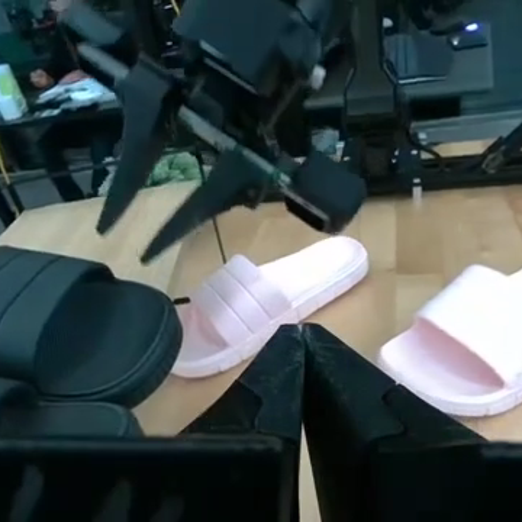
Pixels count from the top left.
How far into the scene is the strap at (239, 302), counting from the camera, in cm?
44.7 centimetres
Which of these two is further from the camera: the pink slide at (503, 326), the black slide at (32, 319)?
the pink slide
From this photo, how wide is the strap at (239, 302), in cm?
6.8 centimetres
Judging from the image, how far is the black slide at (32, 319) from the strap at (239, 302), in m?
0.246 metres
